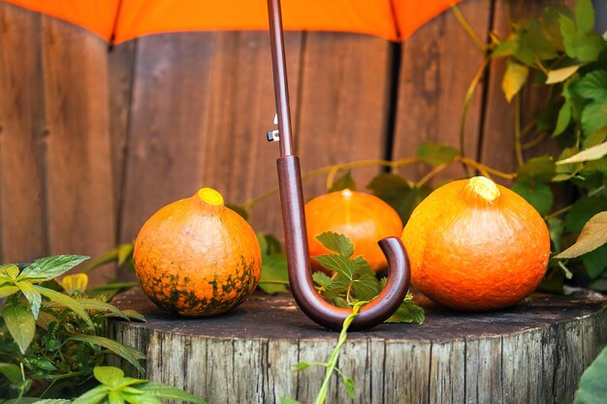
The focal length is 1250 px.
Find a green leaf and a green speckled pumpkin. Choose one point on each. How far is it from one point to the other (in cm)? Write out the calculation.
Green leaf: pixel (114, 349), depth ≈ 133.0 cm
Green speckled pumpkin: pixel (197, 257), depth ≈ 138.4 cm
Difference across the image ≈ 12.6 cm
Depth difference = 138.4 - 133.0 = 5.4 cm
Total distance = √(difference across the image² + depth difference²) = √(12.6² + 5.4²) = 13.7 cm
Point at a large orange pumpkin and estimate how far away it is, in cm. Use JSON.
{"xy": [476, 245], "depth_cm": 139.8}
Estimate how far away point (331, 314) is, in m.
1.327
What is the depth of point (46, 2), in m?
1.689
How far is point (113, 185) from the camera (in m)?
2.045
